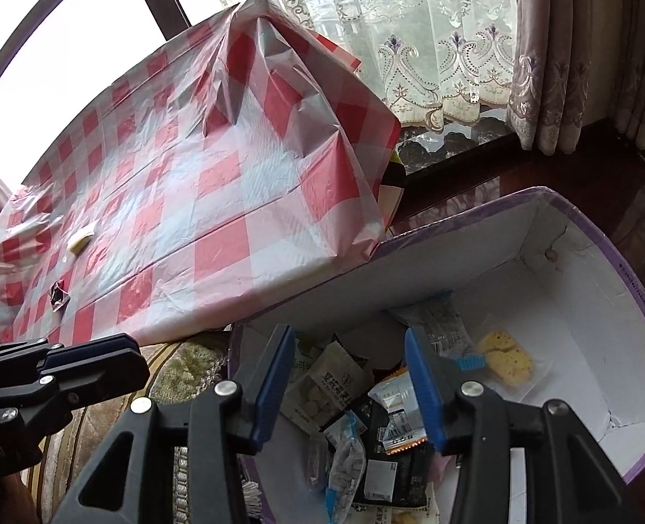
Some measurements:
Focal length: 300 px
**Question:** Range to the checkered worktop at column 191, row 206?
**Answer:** 298 mm.

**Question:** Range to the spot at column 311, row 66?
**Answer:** 302 mm.

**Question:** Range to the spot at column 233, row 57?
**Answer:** 296 mm.

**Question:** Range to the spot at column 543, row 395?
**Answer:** 209 mm.

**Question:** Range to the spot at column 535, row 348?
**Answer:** 236 mm.

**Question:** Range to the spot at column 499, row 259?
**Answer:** 285 mm.

